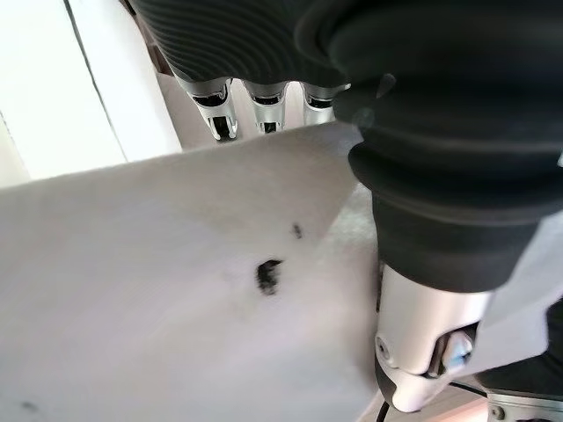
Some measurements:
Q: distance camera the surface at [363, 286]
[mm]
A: 99 mm
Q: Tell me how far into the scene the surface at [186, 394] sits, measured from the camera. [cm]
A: 9.1 cm
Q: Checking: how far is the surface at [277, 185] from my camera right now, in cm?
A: 9.4 cm
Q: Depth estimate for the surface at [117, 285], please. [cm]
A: 8.4 cm
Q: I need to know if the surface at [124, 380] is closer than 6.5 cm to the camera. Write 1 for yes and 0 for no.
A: 0
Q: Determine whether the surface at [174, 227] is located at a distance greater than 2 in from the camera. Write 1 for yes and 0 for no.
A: 1
